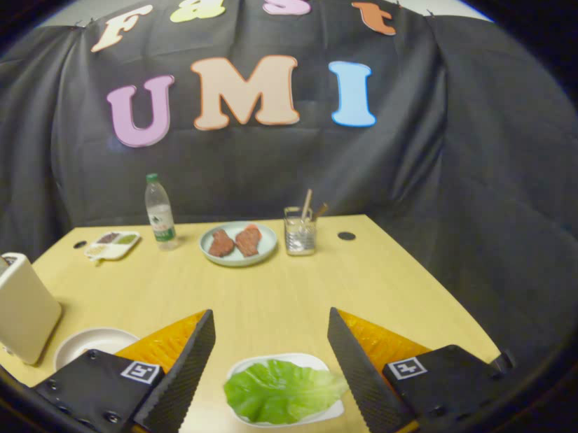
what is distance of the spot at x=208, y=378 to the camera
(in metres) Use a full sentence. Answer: From the lens, the spot at x=208, y=378 is about 0.234 metres away.
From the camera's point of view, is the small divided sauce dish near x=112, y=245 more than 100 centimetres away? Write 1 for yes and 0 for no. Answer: 0
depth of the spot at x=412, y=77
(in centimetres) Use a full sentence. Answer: The distance between the lens and the spot at x=412, y=77 is 68.2 centimetres.
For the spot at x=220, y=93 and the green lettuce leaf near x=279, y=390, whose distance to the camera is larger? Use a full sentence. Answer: For the spot at x=220, y=93 versus the green lettuce leaf near x=279, y=390, the deeper object is the spot at x=220, y=93.
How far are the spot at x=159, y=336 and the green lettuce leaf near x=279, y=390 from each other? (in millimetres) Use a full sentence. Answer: As the crow flies, the spot at x=159, y=336 to the green lettuce leaf near x=279, y=390 is 231 millimetres.
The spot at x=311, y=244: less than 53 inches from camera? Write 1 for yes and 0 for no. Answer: 1
